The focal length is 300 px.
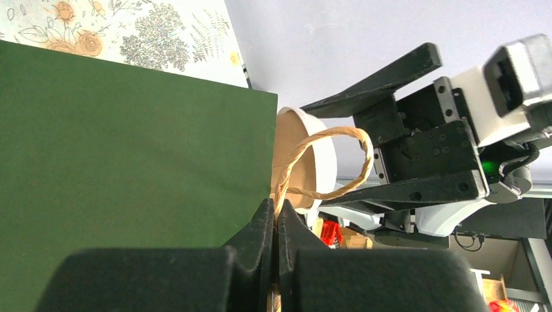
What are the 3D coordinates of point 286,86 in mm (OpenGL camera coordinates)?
(29, 181, -777)

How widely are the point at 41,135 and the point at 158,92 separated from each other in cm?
6.5

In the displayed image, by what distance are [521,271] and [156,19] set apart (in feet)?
14.500

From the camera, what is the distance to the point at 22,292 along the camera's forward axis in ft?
0.463

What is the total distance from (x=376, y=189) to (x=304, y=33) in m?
0.539

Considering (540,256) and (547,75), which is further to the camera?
(540,256)

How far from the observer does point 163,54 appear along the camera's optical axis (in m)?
0.476

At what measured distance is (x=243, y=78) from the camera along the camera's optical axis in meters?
0.697

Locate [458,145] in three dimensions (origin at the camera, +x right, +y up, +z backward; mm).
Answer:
(140, 8, -224)

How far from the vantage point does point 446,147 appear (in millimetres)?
231

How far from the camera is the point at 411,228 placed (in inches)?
20.88

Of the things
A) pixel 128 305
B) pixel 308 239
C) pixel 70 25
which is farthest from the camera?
pixel 70 25

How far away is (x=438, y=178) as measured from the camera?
22.0 centimetres

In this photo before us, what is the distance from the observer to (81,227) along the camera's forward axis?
0.500 feet

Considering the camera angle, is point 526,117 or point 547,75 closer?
point 547,75

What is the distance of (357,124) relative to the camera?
297mm

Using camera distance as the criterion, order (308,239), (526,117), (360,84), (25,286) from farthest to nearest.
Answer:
(360,84)
(526,117)
(25,286)
(308,239)

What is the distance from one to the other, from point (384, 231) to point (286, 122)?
38.3 cm

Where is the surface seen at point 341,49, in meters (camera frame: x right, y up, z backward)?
(0.149, 0.241, -0.675)

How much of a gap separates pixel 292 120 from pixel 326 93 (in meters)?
0.539

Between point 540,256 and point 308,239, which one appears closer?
point 308,239

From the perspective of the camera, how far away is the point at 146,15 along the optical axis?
44.6 cm

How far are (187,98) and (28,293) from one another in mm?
126
